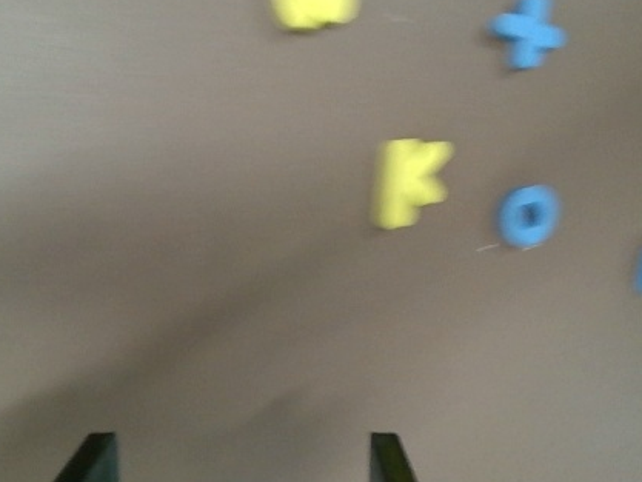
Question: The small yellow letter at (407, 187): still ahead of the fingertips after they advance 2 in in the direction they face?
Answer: yes

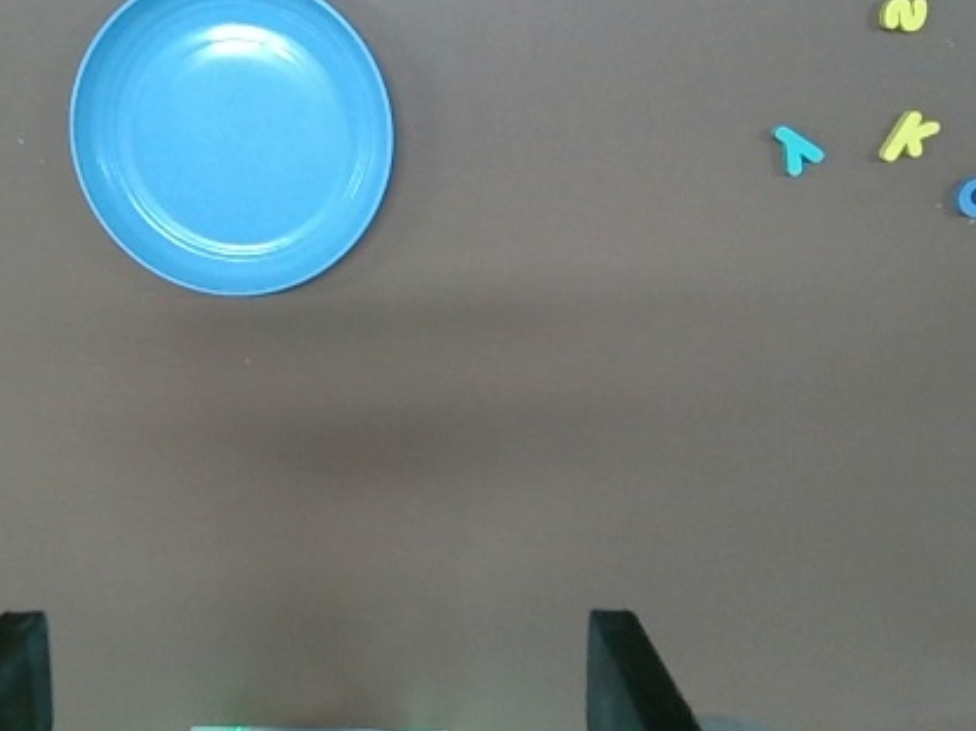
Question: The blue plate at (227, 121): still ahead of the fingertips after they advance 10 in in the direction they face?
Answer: yes

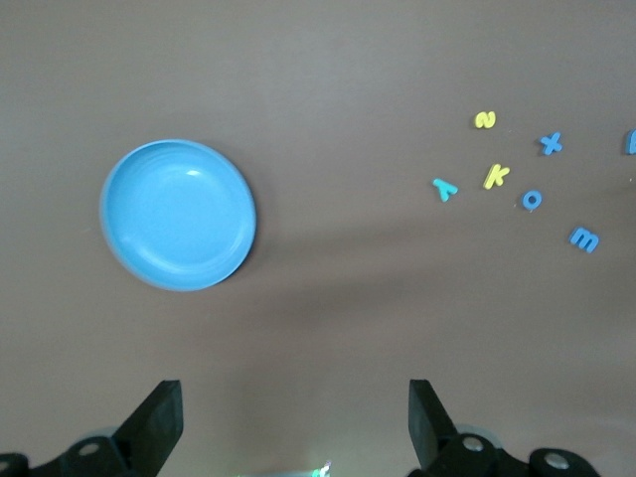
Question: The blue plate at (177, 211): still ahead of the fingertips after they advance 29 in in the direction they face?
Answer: no

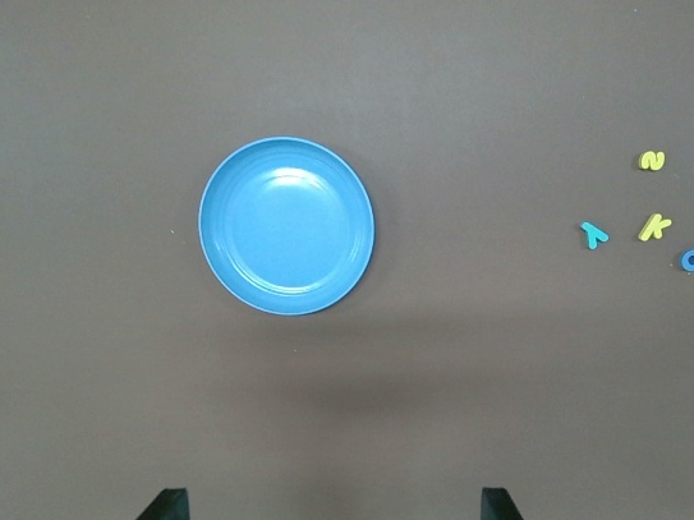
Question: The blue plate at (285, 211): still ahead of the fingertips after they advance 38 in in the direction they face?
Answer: no

